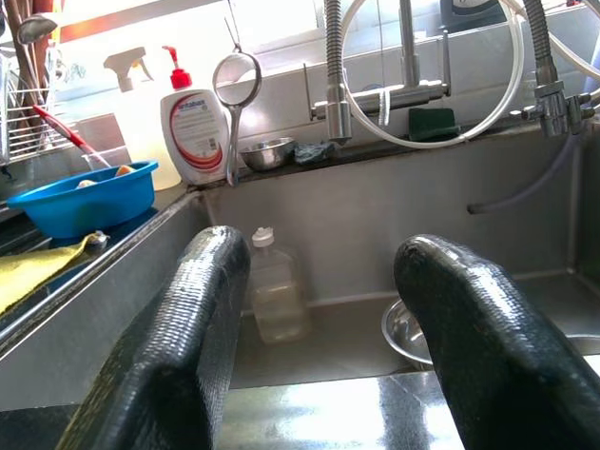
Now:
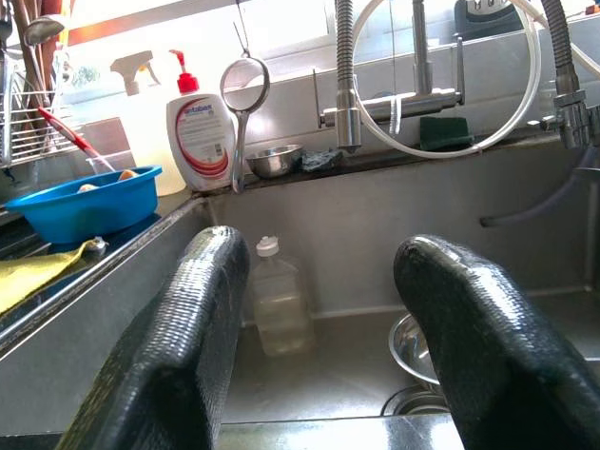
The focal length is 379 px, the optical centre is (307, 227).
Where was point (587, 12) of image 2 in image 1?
[567, 4]
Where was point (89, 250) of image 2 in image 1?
[91, 244]
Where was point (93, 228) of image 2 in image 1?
[94, 223]
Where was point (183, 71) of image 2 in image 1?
[176, 67]
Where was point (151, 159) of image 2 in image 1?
[146, 154]
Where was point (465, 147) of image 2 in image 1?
[452, 137]
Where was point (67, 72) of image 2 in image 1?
[59, 69]
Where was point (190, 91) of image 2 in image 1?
[183, 87]
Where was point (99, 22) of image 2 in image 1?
[90, 19]
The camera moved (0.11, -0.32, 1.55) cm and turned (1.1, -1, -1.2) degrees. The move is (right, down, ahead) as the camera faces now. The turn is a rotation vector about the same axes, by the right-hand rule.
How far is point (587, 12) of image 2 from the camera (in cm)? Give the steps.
In image 1: (567, 4)
Lens distortion: small
Corrected for the turn = (567, 4) rotated by (-1.1, 1, 1.2) degrees = (578, 17)
Shift in x = 578 - 587 = -9 px, too small to triangulate
Depth by eye: about 51.2 cm
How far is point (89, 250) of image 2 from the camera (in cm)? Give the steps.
In image 1: (91, 244)
Lens distortion: small
Corrected for the turn = (91, 244) rotated by (-1.1, 1, 1.2) degrees = (99, 247)
Shift in x = 99 - 89 = 10 px
Pixels from centre = 99 - 307 = -208 px
Depth = (focal length * move right - pixels from centre * move ahead) / shift = (379 * 0.11 - (-208) * 1.55) / 10 = (41.69 - (-322.4)) / 10 = 364.09 / 10 = 36.4 cm
